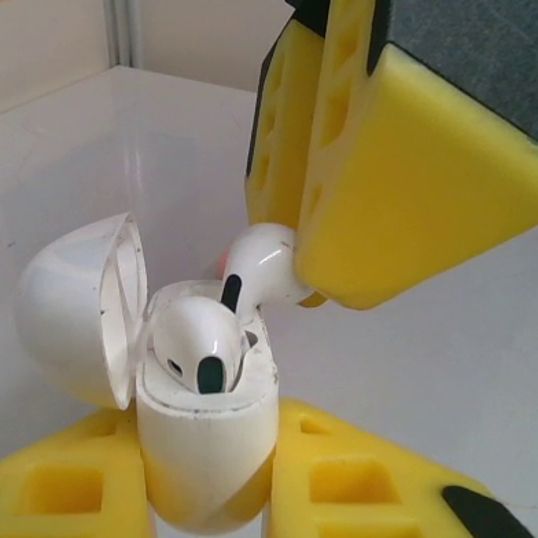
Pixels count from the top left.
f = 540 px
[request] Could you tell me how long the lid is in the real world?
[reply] 2.6 cm
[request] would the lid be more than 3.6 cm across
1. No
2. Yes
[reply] 1
